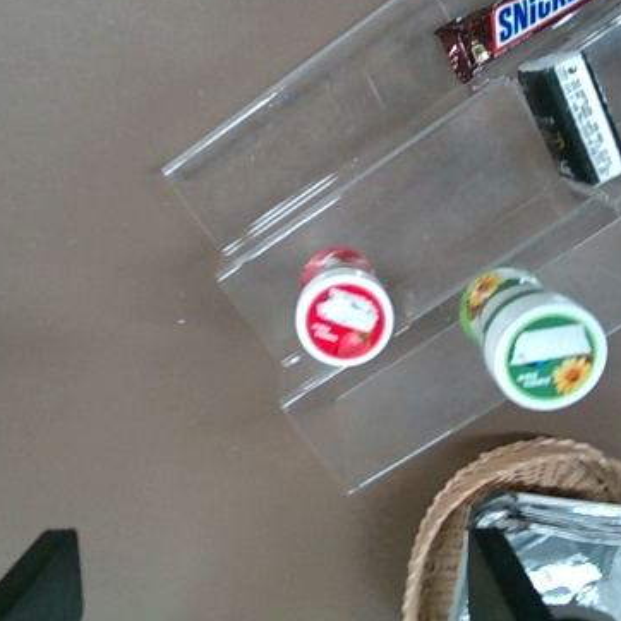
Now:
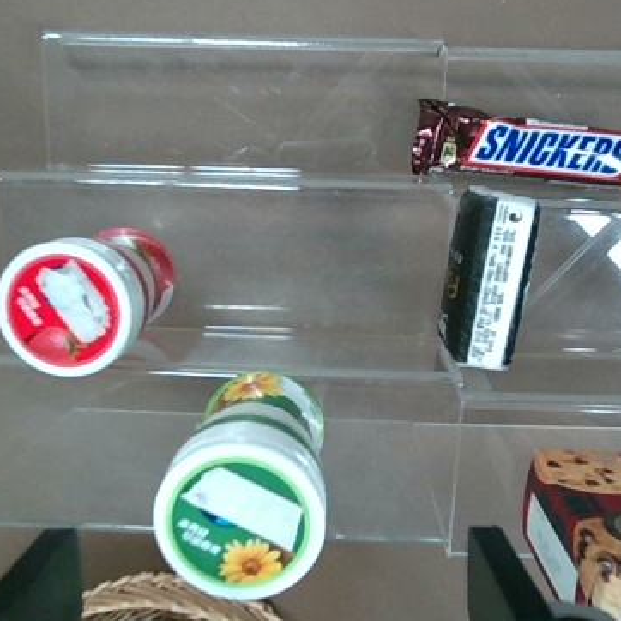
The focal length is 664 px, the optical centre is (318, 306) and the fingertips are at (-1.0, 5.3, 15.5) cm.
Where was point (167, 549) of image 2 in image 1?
[520, 398]
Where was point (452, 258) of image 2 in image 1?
[541, 122]
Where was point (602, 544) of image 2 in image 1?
out of view
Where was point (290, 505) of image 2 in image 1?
[573, 327]
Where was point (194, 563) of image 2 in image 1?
[540, 395]
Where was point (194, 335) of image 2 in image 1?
[404, 290]
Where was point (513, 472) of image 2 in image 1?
out of view
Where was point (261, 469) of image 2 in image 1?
[543, 319]
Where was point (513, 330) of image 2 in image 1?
[617, 140]
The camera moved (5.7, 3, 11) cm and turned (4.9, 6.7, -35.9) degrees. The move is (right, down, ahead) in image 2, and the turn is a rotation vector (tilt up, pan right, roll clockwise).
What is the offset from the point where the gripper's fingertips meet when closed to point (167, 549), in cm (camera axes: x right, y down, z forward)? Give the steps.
In image 1: (520, 398)
Lens distortion: small
With the camera's turn undone = (520, 398) rotated by (-4.9, -6.7, 35.9) degrees = (337, 529)
Shift in x = 337 - 167 = 170 px
Pixels from centre = 337 - 318 = 19 px
Depth = (focal length · move right - pixels from centre · move ahead) / shift = (664 · 5.7 - 19 · 11) / 170 = (3784.8 - 209) / 170 = 3575.8 / 170 = 21.0 cm
Right of the camera = (x - centre x) · depth / focal length = (167 - 318) · 21.0 / 664 = -4.8 cm
Down from the camera = (y - centre y) · depth / focal length = (549 - 306) · 21.0 / 664 = 7.7 cm
From the fingertips = (right, down, depth) - fingertips = (-4.8, 7.7, 21.0) - (-1.0, 5.3, 15.5) = (-3.8, 2.4, 5.5) cm
Between the fingers? no
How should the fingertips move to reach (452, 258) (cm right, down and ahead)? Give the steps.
In image 1: (541, 122)
Lens distortion: small
With the camera's turn undone = (541, 122) rotated by (-4.9, -6.7, 35.9) degrees = (505, 318)
Shift in y = 318 - 258 = 60 px
Pixels from centre = 318 - 306 = 12 px
Depth = (focal length · move down - pixels from centre · move ahead) / shift = (664 · 3 - 12 · 11) / 60 = (1992 - 132) / 60 = 1860 / 60 = 31.0 cm
Right of the camera = (x - centre x) · depth / focal length = (452 - 318) · 31.0 / 664 = 6.3 cm
Down from the camera = (y - centre y) · depth / focal length = (258 - 306) · 31.0 / 664 = -2.2 cm
From the fingertips = (right, down, depth) - fingertips = (6.3, -2.2, 31.0) - (-1.0, 5.3, 15.5) = (7.3, -7.5, 15.5) cm
Between the fingers? no
